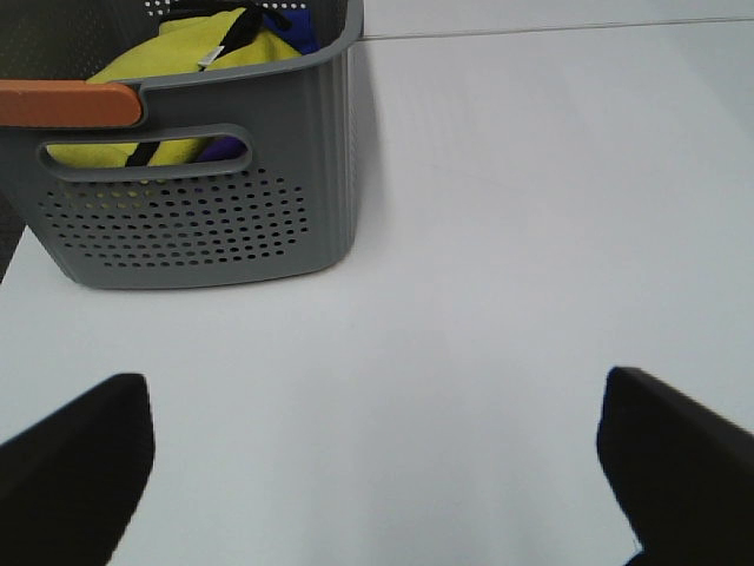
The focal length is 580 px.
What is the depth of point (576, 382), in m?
0.38
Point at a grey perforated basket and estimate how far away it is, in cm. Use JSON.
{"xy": [202, 212], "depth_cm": 36.4}
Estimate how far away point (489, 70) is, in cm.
60.3
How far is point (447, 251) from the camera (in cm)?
45.0
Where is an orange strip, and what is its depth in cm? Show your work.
Position in the image: (65, 105)
Edges: (70, 80), (70, 127)
Size in pixels = 127 - 80 = 47 px
Actual size ~ 2.3 cm
Depth = focal length * actual size / size in pixels = 580 * 2.3 / 47 = 28.4 cm
